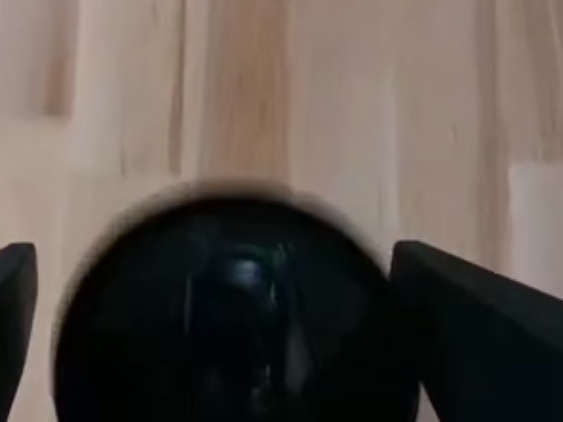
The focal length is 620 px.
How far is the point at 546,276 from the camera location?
0.267 m

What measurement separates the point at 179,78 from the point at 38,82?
6.0 centimetres

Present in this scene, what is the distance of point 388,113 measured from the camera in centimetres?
26.6

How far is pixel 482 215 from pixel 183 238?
0.193 m

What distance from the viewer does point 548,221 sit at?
0.269 m

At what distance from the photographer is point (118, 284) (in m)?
0.095

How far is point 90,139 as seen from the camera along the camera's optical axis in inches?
9.72

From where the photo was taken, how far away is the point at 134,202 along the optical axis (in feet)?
0.810

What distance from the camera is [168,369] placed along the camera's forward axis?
0.304ft

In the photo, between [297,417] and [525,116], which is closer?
[297,417]

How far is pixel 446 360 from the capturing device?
9.8 centimetres

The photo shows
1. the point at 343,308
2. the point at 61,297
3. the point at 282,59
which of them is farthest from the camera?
the point at 282,59

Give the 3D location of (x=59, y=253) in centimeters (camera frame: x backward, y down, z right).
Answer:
(-24.0, 1.8, -9.0)

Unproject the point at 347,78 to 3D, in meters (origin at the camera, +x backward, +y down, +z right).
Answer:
(-0.265, -0.056, 0.026)

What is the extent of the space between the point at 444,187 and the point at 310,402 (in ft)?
0.602

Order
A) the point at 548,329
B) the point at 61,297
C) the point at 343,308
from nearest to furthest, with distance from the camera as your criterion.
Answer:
the point at 548,329, the point at 343,308, the point at 61,297

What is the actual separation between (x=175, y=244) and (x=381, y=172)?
0.579 feet

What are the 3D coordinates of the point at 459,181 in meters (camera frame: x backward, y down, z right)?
(-0.266, -0.013, 0.070)

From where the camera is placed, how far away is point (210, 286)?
9.5 centimetres

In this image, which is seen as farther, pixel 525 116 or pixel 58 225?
pixel 525 116

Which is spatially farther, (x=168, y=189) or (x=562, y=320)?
(x=168, y=189)

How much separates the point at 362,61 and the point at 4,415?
21.5 cm

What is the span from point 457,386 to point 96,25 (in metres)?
0.215
